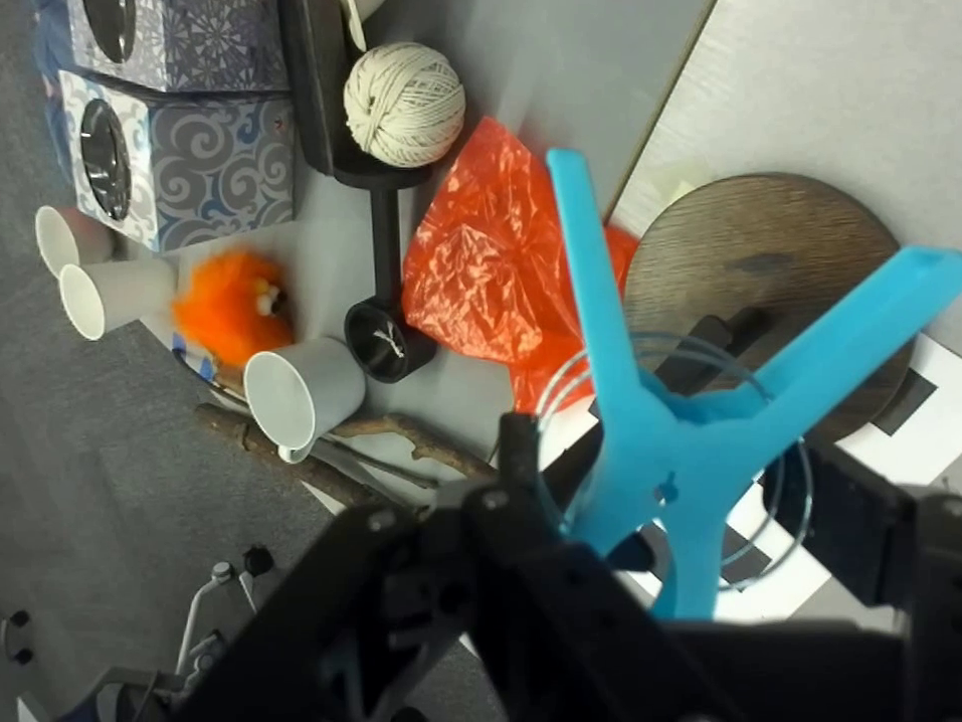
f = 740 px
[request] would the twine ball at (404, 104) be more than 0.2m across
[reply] No
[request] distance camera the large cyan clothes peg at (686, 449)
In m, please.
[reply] 0.155m
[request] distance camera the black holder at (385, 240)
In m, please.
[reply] 0.558m
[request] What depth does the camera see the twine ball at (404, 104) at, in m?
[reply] 0.479m
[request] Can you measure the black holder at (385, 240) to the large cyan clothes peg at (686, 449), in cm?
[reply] 43.9cm
